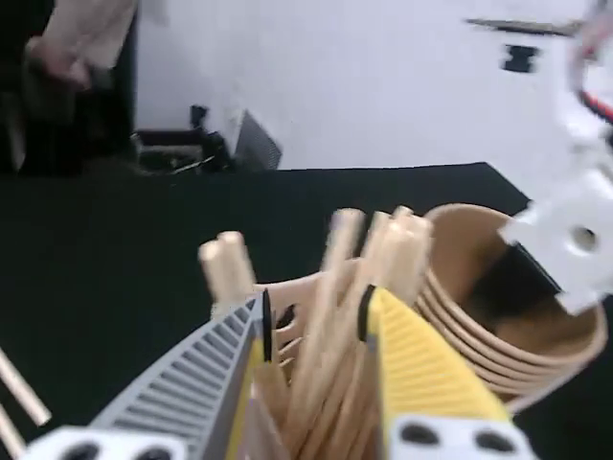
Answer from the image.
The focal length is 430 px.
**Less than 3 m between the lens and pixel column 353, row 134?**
yes

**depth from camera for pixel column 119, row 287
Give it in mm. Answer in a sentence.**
Pixel column 119, row 287 is at a depth of 346 mm.

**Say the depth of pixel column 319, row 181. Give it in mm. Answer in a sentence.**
The range from the camera to pixel column 319, row 181 is 549 mm.

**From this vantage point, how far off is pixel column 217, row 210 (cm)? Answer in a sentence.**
In this image, the depth of pixel column 217, row 210 is roughly 45.1 cm.

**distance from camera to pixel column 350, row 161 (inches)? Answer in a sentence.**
The distance from the camera to pixel column 350, row 161 is 49.4 in.

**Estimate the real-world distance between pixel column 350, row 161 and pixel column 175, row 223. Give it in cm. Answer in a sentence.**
The distance from pixel column 350, row 161 to pixel column 175, row 223 is 89.7 cm.

